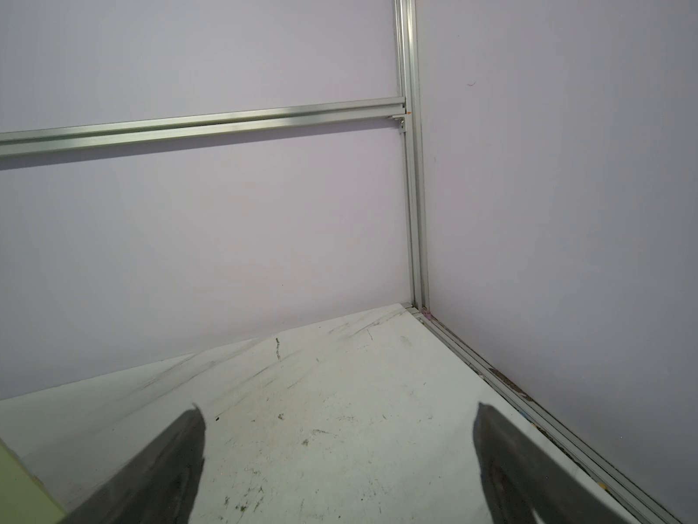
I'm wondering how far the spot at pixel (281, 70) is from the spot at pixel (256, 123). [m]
0.100 m
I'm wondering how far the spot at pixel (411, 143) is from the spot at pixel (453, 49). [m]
0.162 m
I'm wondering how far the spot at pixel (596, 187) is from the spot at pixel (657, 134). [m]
0.062 m
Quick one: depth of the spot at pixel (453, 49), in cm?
46.1 cm
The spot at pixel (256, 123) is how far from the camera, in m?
0.503 m
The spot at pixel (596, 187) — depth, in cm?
31.5 cm
